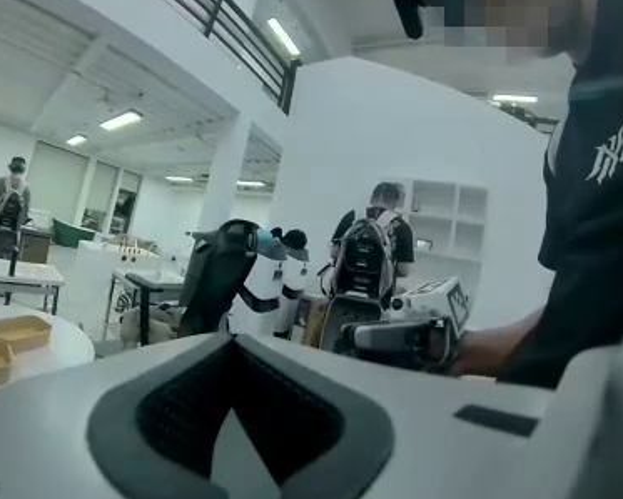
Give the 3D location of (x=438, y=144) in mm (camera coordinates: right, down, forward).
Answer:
(1315, -995, 2439)

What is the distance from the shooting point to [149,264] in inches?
164.08

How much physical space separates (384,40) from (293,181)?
4.191 m

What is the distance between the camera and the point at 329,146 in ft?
9.473

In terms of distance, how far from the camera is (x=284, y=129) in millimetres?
3135

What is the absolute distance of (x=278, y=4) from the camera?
9.852 feet

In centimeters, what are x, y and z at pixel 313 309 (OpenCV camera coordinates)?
(2.3, 49.5, 213.5)

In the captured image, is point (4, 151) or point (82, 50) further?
point (4, 151)

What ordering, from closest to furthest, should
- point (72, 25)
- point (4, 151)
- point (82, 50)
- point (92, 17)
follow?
point (92, 17), point (72, 25), point (82, 50), point (4, 151)

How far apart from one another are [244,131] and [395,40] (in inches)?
171.96

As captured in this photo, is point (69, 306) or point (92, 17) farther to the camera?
point (69, 306)

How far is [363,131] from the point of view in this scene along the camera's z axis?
2746mm

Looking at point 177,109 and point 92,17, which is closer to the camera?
point 92,17

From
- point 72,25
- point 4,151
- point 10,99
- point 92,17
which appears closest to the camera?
point 92,17

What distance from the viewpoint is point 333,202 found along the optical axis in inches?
110.68

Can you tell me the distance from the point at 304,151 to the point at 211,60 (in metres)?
1.536

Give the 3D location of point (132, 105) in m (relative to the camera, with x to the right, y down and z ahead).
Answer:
(-2.425, -2.055, 2.609)

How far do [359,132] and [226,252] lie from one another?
2312 millimetres

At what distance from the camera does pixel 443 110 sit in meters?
2.443

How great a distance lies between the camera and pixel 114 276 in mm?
1800

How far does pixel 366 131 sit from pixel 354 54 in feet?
11.853

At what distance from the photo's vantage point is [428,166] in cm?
246.1

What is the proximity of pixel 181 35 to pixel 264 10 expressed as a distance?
2.731 meters
